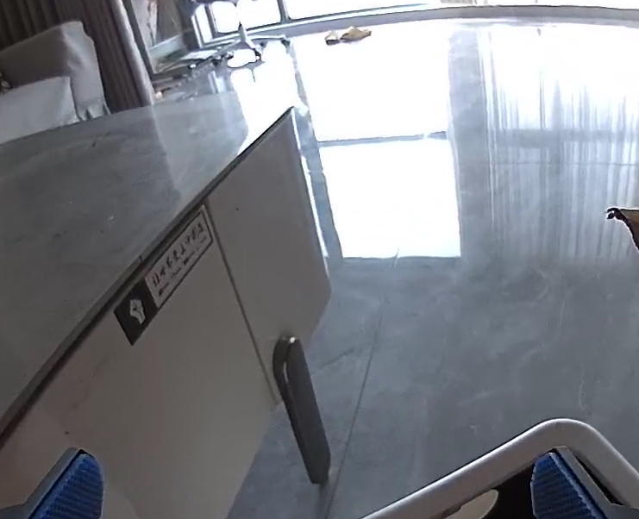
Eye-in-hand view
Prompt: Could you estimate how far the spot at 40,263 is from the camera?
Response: 13.0 in

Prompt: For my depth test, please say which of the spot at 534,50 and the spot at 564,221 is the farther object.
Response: the spot at 534,50

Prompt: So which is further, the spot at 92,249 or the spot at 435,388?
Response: the spot at 435,388

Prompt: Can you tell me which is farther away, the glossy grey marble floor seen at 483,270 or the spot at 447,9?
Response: the spot at 447,9

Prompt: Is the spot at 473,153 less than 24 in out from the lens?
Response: no

